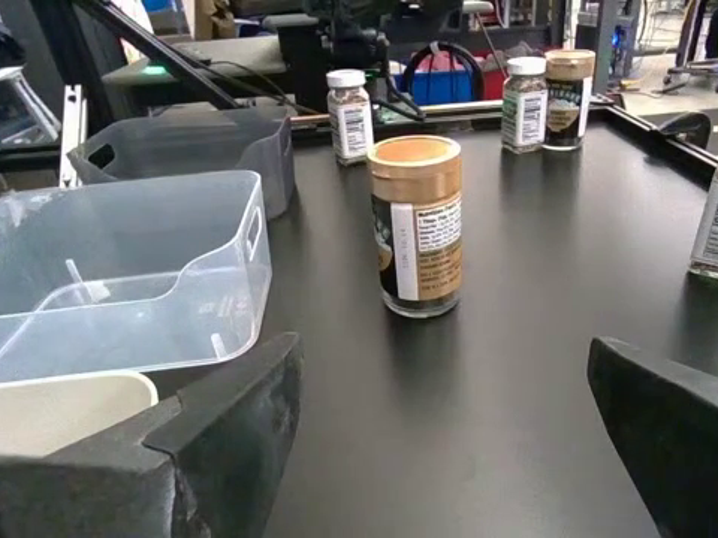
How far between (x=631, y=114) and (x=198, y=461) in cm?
76.7

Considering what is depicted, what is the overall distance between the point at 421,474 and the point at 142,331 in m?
0.184

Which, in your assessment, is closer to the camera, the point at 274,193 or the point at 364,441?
the point at 364,441

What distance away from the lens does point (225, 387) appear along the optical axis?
0.079 m

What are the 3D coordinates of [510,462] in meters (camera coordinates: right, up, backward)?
(0.075, -0.096, -0.232)

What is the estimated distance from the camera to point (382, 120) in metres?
0.732

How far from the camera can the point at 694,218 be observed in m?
0.417

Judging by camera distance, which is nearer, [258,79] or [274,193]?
[274,193]

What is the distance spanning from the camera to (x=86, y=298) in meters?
0.416

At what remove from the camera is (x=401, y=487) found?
0.230 metres

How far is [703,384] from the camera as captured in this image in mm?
73

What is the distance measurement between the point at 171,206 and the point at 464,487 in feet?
1.011

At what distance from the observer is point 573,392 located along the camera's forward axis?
0.262 meters

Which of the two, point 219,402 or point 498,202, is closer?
point 219,402

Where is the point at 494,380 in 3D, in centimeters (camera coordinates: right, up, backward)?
(8.0, -6.6, -27.8)

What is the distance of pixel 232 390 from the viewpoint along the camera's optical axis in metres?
0.078

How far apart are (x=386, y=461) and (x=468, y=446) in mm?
43

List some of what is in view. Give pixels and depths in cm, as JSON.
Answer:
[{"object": "pale label", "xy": [425, 238], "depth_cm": 30.4}, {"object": "broad lid", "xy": [415, 157], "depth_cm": 29.0}]
